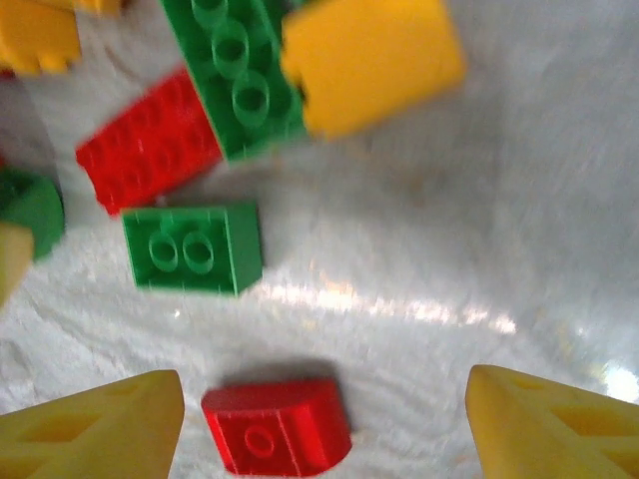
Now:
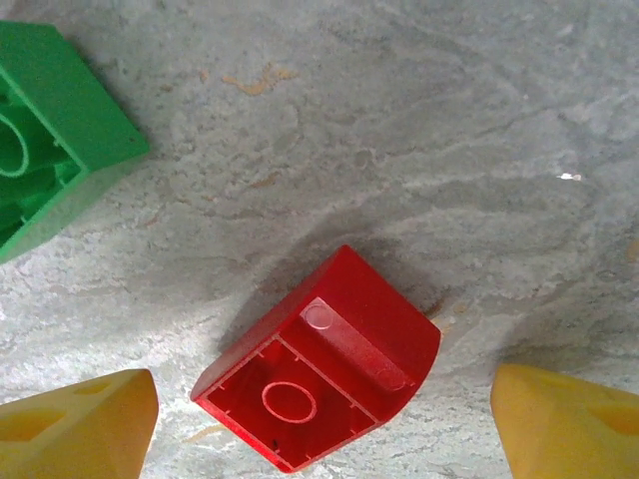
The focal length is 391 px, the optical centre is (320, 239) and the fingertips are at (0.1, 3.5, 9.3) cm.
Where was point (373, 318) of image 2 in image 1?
[326, 426]
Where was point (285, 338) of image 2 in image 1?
[280, 416]
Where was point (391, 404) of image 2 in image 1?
[311, 471]
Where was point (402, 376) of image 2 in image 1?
[324, 461]
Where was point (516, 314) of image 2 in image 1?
[393, 457]
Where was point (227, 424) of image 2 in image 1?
[214, 431]
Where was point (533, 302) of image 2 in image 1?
[404, 455]
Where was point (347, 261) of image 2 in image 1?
[328, 390]
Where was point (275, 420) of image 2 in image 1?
[243, 445]
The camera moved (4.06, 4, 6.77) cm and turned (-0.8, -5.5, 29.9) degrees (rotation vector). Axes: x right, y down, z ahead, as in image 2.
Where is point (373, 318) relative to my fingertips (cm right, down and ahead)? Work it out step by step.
Match in image 1: (326, 426)
Lens distortion: small
Without the rotation = (326, 426) rotated by (0.8, 5.5, -29.9) degrees = (454, 385)
Parallax in x = 454 - 373 = 81 px
Pixels from centre = 454 - 320 = 134 px
Depth = (focal length × move right - pixels from centre × move ahead) / parallax = (391 × 4.06 - 134 × 6.77) / 81 = (1587.46 - 907.18) / 81 = 680.28 / 81 = 8.4 cm
Right of the camera = (x - centre x) × depth / focal length = (373 - 320) × 8.4 / 391 = 1.1 cm
Down from the camera = (y - centre y) × depth / focal length = (318 - 239) × 8.4 / 391 = 1.7 cm
Offset = (right, down, depth) - fingertips = (1.1, 1.7, 8.4) - (0.1, 3.5, 9.3) = (1.0, -1.8, -0.9) cm
Between the fingers? no
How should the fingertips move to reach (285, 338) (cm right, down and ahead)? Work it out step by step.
Match in image 1: (280, 416)
Lens distortion: small
Without the rotation = (280, 416) rotated by (0.8, 5.5, -29.9) degrees = (408, 398)
Parallax in x = 408 - 285 = 123 px
Pixels from centre = 408 - 320 = 88 px
Depth = (focal length × move right - pixels from centre × move ahead) / parallax = (391 × 4.06 - 88 × 6.77) / 123 = (1587.46 - 595.76) / 123 = 991.7 / 123 = 8.1 cm
Right of the camera = (x - centre x) × depth / focal length = (285 - 320) × 8.1 / 391 = -0.7 cm
Down from the camera = (y - centre y) × depth / focal length = (338 - 239) × 8.1 / 391 = 2.1 cm
Offset = (right, down, depth) - fingertips = (-0.7, 2.1, 8.1) - (0.1, 3.5, 9.3) = (-0.8, -1.4, -1.2) cm
Between the fingers? no
